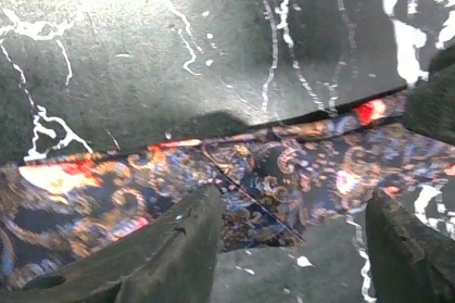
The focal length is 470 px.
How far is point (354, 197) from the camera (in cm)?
19.7
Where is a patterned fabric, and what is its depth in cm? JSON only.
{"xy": [295, 175], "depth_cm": 18.1}
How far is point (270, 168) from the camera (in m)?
0.174
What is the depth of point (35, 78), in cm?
14.0
